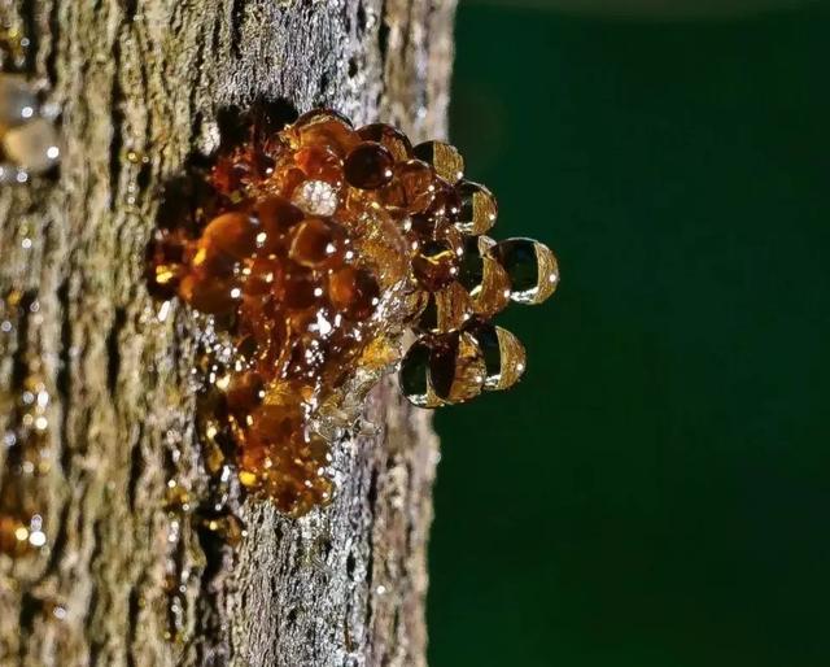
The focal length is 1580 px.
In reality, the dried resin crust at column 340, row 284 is 3.6 cm wide.
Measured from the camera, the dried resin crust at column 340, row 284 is 16.2 cm away.
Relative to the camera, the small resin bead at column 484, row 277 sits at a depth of 18.2 cm.
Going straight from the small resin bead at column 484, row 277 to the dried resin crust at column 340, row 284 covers 2.5 cm.
